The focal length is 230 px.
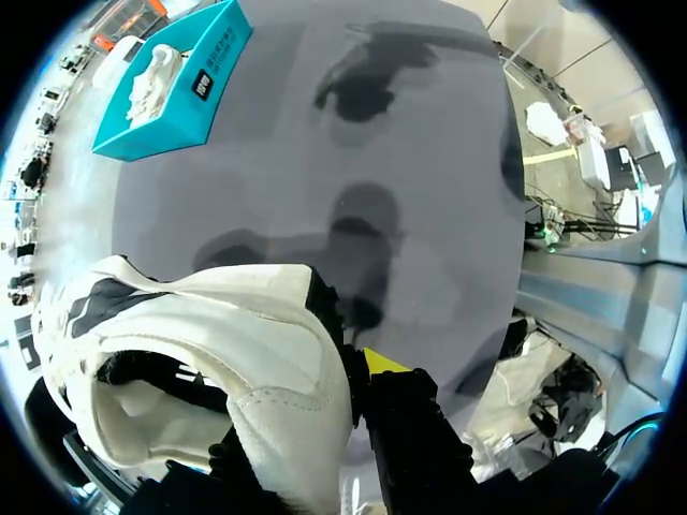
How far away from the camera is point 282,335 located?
2.87 inches

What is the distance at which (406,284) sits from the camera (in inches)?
14.16

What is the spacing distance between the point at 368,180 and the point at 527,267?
27.09 inches

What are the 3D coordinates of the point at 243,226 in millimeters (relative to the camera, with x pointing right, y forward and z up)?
(-167, 357, 61)

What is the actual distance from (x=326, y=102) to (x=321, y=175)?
0.482 ft

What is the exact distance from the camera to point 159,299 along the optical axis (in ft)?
0.237

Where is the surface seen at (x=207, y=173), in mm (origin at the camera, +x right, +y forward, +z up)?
(-252, 349, 168)

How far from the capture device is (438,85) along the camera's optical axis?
320 mm

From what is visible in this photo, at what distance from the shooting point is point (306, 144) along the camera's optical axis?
0.342 meters

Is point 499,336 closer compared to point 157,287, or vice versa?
point 157,287

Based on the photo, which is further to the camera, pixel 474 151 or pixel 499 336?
pixel 499 336

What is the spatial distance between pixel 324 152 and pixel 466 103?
0.313 m

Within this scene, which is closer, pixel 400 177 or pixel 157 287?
pixel 157 287

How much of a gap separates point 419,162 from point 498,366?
1.539 meters

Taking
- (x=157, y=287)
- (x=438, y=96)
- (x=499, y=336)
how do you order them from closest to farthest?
(x=157, y=287) → (x=438, y=96) → (x=499, y=336)

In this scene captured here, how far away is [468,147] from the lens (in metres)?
0.332

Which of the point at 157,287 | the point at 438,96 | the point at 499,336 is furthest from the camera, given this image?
the point at 499,336

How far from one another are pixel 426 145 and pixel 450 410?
1.779 feet

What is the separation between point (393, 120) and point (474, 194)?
0.637 feet

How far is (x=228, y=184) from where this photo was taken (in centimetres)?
35.0

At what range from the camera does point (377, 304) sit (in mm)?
364

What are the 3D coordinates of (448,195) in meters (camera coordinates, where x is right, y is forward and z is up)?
(0.180, 0.344, 0.113)

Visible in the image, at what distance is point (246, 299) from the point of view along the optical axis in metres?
0.089
